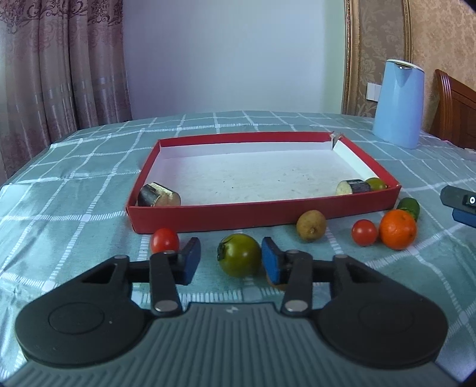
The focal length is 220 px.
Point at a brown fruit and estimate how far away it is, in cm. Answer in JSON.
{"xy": [311, 223], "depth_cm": 18.8}
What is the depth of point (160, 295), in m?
0.065
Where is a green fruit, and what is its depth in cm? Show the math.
Pixel: (238, 257)
Endpoints: (239, 233), (239, 277)
Apparent span = 277 − 233 = 44 px
Real span ≈ 3.3 cm
Distance from the camera = focal length × real span ÷ apparent span = 220 × 3.3 ÷ 44 = 16.5 cm
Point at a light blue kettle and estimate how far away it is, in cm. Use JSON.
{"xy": [397, 123], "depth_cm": 44.0}
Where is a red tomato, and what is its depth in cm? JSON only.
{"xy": [364, 230], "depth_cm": 18.1}
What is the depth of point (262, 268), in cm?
17.2
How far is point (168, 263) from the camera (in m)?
0.089
